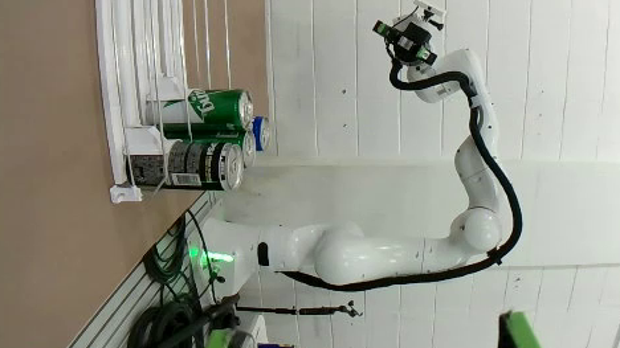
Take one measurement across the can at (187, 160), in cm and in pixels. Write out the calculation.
Real size ≈ 5.3 cm
Edge pixels: (186, 188), (188, 141)
Apparent size = sqrt((188 - 186)^2 + (188 - 141)^2) = 47 px
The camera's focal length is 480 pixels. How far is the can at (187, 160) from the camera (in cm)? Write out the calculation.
Distance = focal length * real size / apparent size = 480 * 5.3 / 47 = 54.1 cm
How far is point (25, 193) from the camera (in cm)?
35.0
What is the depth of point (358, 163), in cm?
222.2
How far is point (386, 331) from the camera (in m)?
2.629
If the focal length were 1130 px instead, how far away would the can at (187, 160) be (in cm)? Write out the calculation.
Distance = focal length * real size / apparent size = 1130 * 5.3 / 47 = 127.4 cm
